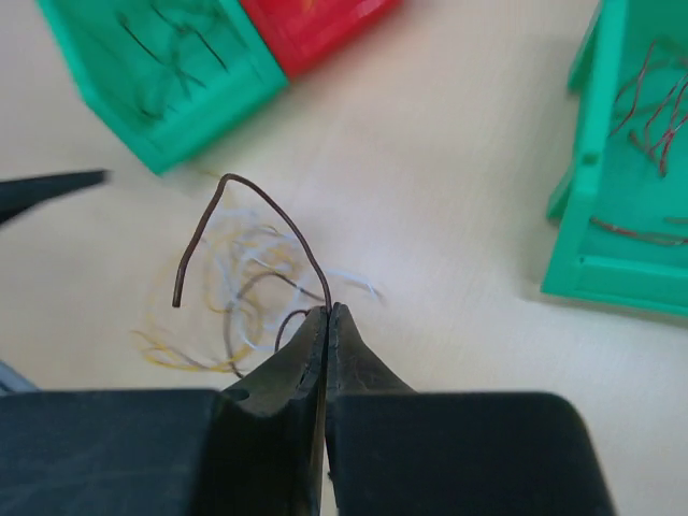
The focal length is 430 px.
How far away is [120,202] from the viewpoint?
350mm

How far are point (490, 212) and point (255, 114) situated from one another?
196 mm

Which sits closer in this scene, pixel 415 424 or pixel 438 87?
pixel 415 424

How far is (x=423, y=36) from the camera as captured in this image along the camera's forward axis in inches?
12.43

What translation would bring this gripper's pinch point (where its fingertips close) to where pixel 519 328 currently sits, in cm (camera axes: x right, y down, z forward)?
(11.1, 2.2, 10.8)

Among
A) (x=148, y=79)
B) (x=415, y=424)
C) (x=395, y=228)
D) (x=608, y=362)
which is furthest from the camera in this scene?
(x=148, y=79)

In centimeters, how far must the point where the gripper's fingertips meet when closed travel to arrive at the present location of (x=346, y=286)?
14.0

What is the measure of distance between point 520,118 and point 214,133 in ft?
0.706

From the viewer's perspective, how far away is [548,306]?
256 mm

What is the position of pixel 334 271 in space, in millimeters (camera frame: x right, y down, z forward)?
(-8, 7, 293)

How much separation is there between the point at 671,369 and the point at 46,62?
1.845ft

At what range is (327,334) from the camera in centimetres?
11.3

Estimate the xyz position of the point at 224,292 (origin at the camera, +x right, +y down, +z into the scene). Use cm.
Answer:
(-8.9, 2.3, 31.0)

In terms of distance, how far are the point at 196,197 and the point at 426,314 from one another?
199 millimetres

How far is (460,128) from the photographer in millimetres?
293

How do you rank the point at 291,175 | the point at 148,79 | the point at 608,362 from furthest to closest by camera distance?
the point at 148,79
the point at 291,175
the point at 608,362

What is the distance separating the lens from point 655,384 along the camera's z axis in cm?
23.4

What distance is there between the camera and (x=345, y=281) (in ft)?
0.952

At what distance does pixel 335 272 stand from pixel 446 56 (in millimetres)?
177

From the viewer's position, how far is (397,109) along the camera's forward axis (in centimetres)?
30.8

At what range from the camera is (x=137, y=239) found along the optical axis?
1.110 ft

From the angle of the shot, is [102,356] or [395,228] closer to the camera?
[395,228]

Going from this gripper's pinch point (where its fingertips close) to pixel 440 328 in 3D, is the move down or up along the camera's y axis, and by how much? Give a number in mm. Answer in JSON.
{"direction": "down", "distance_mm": 23}

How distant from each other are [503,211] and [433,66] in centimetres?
12.1

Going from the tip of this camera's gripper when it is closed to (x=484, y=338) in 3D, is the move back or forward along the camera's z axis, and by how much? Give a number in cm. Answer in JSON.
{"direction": "forward", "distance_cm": 11.2}

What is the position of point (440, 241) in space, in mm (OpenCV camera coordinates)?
(62, -13, 280)

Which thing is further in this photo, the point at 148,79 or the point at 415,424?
the point at 148,79
